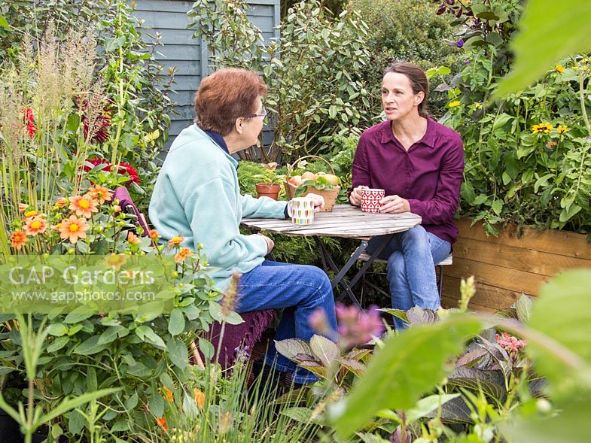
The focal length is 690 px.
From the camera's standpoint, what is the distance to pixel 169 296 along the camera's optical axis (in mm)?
1540

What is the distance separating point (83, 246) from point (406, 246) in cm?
197

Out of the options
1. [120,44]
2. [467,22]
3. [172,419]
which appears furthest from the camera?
[467,22]

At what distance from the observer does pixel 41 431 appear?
5.66 ft

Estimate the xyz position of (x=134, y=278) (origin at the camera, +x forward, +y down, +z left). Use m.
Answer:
(1.57, 0.13, 0.37)

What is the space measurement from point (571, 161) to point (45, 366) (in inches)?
102

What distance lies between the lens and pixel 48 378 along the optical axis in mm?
1652

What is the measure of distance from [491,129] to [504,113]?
0.11 m

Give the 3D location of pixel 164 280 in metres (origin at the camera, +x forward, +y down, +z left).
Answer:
(1.64, 0.14, 0.31)

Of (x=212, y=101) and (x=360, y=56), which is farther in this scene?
(x=360, y=56)

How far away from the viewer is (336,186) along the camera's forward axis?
330cm

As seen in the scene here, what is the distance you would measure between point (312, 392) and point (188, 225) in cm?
93

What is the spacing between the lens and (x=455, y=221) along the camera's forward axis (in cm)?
385

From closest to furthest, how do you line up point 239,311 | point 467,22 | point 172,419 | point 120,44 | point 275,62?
point 172,419 → point 239,311 → point 120,44 → point 467,22 → point 275,62

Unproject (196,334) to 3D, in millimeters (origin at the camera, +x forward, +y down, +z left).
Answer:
(1761, 287, 253)

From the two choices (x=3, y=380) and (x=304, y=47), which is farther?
(x=304, y=47)

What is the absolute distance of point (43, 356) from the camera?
5.15 feet

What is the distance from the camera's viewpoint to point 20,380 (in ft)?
6.02

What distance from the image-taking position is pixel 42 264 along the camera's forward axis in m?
1.59

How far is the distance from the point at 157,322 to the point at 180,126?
4302mm

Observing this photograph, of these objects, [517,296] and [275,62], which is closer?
[517,296]

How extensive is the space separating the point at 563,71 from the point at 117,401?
8.93ft

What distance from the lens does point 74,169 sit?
2008 mm
